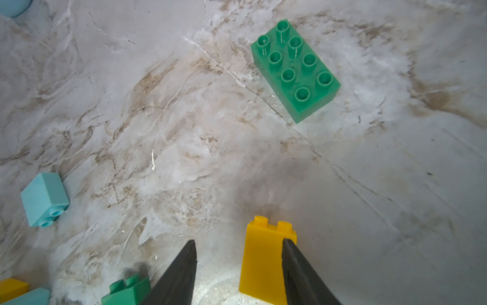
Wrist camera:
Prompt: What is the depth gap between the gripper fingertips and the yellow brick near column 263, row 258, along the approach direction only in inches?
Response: 0.2 in

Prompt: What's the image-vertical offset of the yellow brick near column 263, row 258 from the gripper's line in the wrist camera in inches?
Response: 0.6 in down

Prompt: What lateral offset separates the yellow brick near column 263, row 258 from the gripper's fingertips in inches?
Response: 0.6 in right

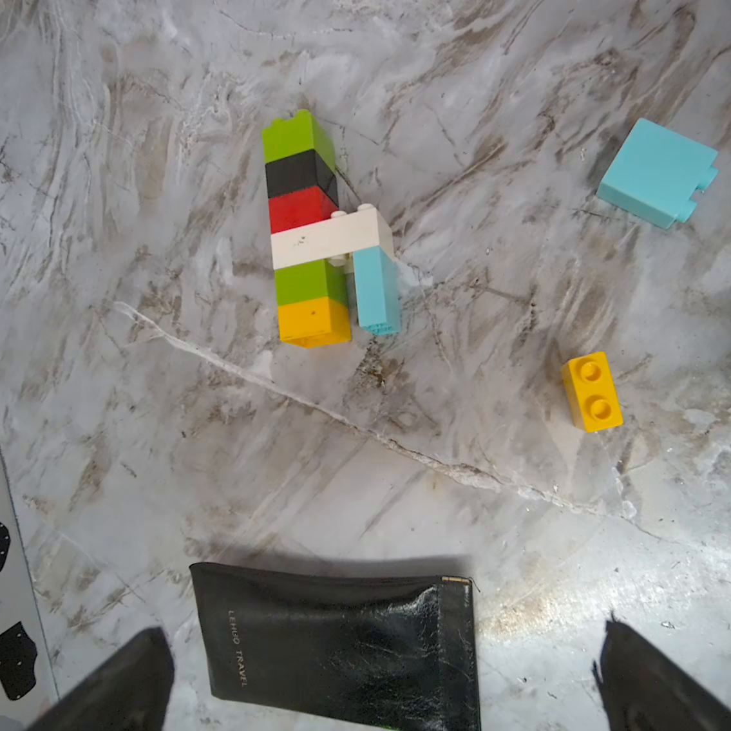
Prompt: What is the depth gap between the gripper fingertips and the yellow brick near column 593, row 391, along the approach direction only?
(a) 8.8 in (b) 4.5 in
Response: b

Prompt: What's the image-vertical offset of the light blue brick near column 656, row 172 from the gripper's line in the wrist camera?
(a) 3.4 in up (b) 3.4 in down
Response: a

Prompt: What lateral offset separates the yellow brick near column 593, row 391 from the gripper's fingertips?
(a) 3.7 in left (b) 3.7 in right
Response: b

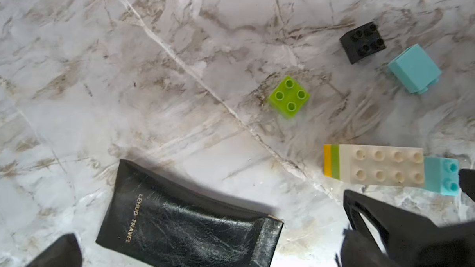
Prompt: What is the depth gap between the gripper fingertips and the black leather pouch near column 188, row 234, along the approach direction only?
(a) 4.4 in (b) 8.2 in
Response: a

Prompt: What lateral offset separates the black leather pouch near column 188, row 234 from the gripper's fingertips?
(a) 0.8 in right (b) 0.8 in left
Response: b

